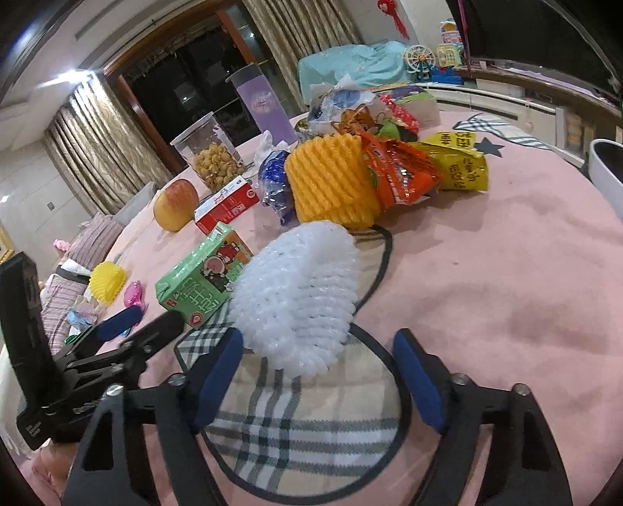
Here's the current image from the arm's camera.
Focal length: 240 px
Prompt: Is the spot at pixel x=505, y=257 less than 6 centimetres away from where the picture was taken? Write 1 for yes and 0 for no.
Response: 0

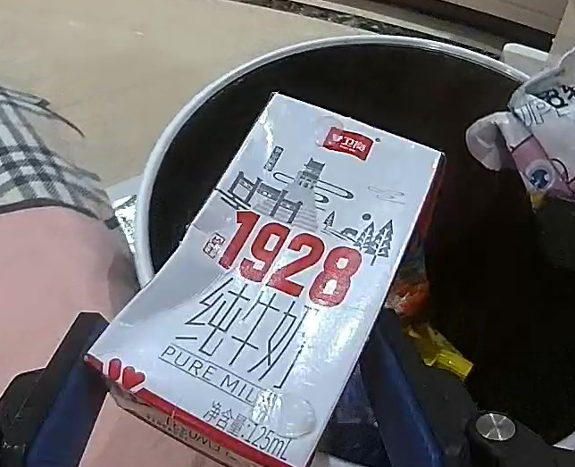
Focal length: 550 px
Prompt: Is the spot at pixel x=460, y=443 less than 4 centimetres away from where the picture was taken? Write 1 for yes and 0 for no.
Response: 0

